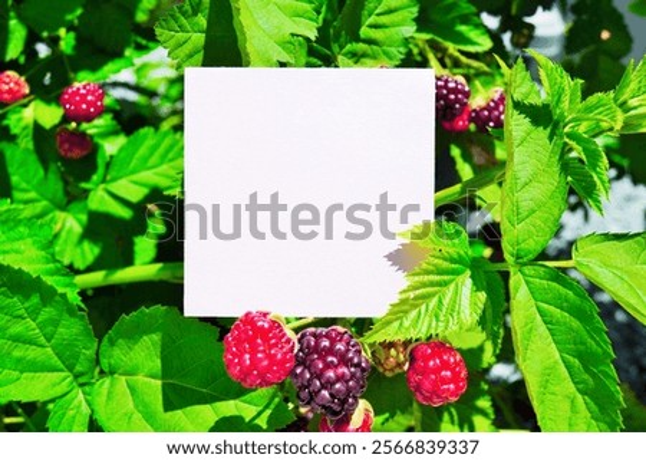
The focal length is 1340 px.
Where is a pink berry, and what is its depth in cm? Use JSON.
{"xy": [259, 351], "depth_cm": 34.9}
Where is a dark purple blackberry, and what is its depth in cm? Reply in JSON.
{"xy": [329, 371], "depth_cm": 34.5}
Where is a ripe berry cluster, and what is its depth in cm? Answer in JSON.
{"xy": [336, 366], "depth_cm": 34.6}
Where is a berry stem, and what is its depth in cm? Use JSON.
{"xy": [132, 275], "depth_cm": 41.4}
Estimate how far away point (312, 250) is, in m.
0.37
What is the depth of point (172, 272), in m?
0.40
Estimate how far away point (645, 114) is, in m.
0.34
